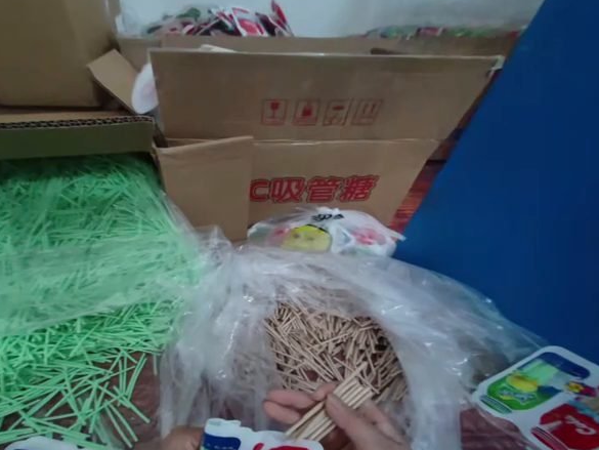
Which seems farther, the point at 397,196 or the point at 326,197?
the point at 397,196

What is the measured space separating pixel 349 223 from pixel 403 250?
0.382 ft

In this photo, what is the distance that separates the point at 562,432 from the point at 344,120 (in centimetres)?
61.3

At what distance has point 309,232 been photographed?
58.3 cm

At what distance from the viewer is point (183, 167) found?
1.407 ft

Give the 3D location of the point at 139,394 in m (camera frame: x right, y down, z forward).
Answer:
(-0.200, 0.285, 0.334)

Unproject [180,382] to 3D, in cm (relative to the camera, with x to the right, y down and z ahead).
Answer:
(-13.9, 24.9, 32.8)

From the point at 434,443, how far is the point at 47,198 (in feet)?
2.060

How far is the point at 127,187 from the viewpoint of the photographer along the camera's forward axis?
46.9 centimetres

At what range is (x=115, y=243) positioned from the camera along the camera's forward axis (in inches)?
15.56

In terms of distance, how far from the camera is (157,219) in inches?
17.96

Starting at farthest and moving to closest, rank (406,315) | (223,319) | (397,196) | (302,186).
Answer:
(397,196) > (302,186) > (406,315) > (223,319)

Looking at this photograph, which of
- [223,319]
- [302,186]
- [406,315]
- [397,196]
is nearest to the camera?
[223,319]

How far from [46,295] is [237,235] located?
31.9cm

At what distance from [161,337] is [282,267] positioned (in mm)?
225

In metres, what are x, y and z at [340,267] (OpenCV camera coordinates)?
(0.054, 0.077, 0.440)

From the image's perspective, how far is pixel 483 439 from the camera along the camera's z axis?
0.369 metres

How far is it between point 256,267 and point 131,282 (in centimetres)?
17.1

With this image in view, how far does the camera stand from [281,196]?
661mm

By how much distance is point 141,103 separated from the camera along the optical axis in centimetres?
50.4

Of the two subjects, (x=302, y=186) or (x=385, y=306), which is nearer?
(x=385, y=306)

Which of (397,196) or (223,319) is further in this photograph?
(397,196)

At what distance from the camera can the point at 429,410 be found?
35.0 centimetres
